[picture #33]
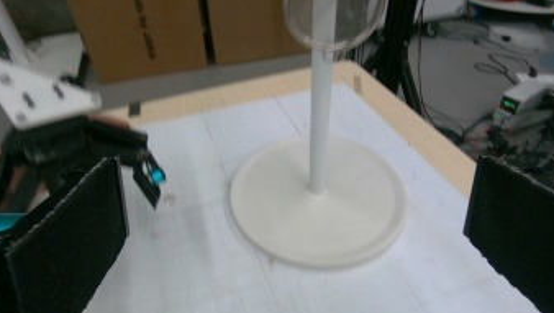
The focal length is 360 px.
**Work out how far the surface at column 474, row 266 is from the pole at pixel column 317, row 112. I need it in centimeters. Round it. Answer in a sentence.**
I get 22 centimeters.

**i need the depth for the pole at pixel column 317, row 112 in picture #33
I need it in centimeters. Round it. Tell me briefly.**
35 centimeters.

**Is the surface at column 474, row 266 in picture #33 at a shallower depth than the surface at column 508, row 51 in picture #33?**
Yes.

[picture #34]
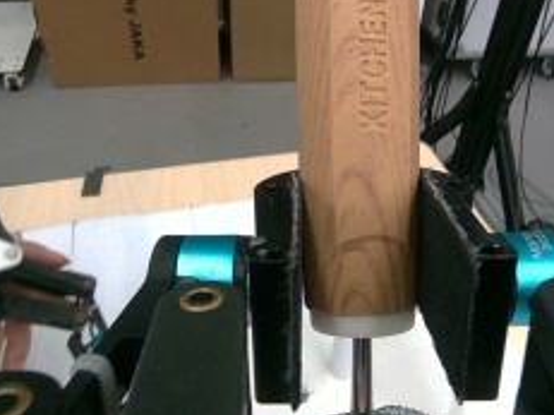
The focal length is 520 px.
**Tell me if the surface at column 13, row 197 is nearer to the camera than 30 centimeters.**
No.

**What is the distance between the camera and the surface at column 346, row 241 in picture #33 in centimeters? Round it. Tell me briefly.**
Approximately 38 centimeters.

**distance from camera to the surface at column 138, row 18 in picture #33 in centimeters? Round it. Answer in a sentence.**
It's 171 centimeters away.

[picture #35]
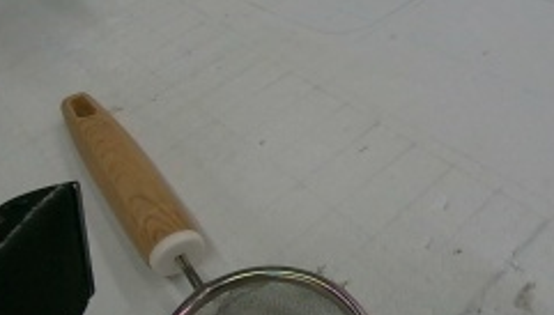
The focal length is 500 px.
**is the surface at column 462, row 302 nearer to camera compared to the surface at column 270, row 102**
Yes.

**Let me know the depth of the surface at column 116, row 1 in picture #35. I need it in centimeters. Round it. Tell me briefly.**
34 centimeters from the camera.

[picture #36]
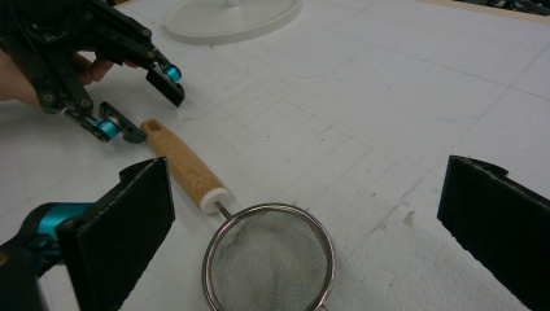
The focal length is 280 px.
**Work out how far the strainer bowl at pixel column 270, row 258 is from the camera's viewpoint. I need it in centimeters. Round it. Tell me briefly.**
Roughly 16 centimeters from the viewpoint.

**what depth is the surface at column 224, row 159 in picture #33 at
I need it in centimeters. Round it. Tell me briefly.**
50 centimeters or so.

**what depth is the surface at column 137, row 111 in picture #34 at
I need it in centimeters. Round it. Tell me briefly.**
Looks like 183 centimeters.

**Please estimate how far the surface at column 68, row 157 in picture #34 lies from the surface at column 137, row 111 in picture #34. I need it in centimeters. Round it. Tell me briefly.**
Close to 31 centimeters.

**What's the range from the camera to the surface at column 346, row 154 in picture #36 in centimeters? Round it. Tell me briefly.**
Estimated at 20 centimeters.

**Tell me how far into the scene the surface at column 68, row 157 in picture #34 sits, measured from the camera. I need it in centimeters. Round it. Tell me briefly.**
164 centimeters or so.

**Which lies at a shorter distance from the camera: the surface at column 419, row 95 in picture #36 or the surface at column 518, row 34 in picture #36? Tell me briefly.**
the surface at column 419, row 95 in picture #36

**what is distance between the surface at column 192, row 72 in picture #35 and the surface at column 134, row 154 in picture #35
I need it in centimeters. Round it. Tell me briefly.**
Around 8 centimeters.

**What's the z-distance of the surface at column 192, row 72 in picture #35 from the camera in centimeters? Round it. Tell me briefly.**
Roughly 26 centimeters from the viewpoint.

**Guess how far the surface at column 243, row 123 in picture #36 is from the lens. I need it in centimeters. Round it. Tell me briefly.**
About 24 centimeters.

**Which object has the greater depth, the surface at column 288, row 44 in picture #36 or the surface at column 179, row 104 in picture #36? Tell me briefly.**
the surface at column 288, row 44 in picture #36

